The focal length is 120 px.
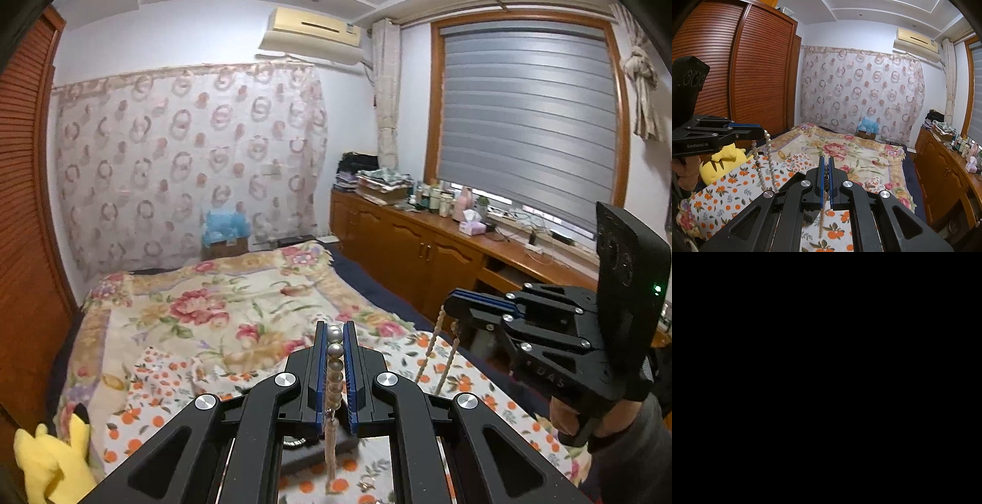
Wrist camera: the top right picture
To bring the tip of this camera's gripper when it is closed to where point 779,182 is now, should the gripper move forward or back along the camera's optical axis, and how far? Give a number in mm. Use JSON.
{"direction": "forward", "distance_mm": 260}

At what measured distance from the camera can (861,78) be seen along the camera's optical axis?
183.7 centimetres

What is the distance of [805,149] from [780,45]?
3.748 feet

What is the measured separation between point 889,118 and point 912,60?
1.143m

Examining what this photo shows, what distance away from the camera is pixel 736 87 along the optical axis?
702 mm

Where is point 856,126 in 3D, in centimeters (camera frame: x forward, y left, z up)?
(214.5, -55.5, 7.0)

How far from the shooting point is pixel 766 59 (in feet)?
2.906

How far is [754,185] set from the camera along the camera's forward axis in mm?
349

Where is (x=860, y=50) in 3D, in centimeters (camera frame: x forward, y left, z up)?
(166.6, -58.6, 140.0)

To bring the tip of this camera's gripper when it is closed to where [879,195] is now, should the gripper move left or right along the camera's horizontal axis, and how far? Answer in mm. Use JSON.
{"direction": "right", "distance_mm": 34}

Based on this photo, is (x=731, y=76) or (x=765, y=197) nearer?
(x=765, y=197)

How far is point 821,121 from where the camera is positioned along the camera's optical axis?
2.350 m

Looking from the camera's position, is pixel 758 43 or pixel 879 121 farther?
pixel 879 121

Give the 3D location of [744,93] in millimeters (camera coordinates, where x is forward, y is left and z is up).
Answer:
(795, 689, 310)

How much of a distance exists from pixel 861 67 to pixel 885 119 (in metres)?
0.990

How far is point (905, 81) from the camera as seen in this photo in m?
1.549

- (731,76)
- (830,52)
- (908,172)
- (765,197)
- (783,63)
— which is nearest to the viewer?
(765,197)

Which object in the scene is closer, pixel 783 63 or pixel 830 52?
pixel 783 63

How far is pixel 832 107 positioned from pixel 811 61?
100.7cm

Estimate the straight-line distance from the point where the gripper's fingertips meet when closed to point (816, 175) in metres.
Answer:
0.035

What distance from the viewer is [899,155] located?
114.5 centimetres

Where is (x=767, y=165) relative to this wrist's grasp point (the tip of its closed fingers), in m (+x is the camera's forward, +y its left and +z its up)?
(0.336, 0.260, -0.115)

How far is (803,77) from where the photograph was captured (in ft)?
7.154

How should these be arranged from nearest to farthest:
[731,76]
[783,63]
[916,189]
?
[731,76] → [916,189] → [783,63]

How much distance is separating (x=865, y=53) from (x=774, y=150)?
199.4 cm

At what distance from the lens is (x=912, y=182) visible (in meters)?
0.758

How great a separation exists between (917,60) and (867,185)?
83.31 inches
